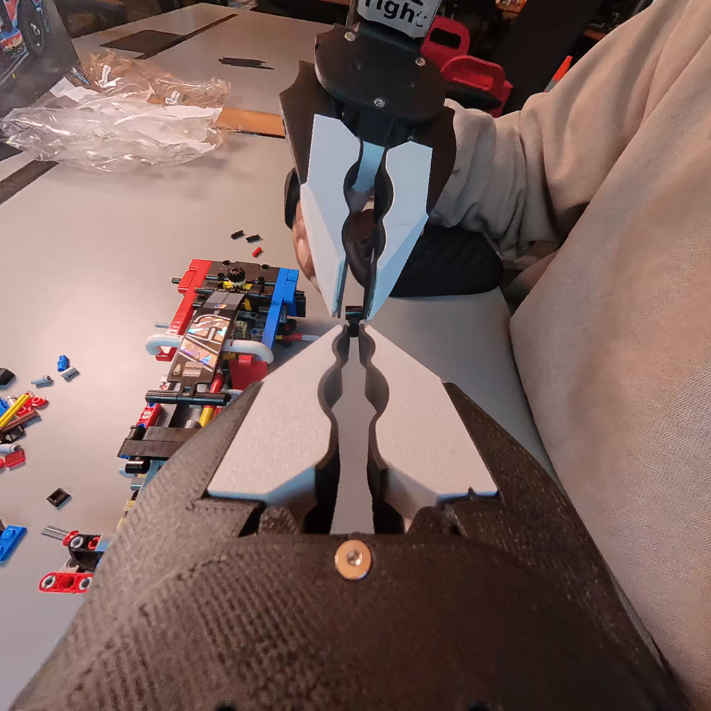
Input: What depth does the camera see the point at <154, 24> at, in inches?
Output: Approximately 32.9 in.
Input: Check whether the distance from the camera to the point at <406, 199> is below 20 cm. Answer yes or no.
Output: Yes.
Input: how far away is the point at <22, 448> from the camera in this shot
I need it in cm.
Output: Approximately 19.4 cm.
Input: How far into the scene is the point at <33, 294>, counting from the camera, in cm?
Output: Approximately 27.0 cm.
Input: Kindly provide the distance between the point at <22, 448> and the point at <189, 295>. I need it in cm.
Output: Approximately 14.3 cm.
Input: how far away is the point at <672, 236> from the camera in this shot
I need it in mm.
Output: Approximately 175 mm.
